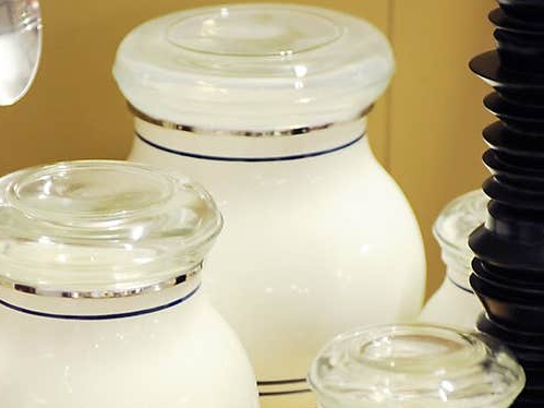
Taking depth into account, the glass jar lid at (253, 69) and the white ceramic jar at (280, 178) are 4.8 centimetres apart.
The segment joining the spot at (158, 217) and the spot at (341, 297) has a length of 12.0 centimetres.
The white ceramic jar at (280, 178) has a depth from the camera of 113.4 centimetres.
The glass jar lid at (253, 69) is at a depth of 113.0 centimetres.
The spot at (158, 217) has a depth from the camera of 104.9 centimetres.
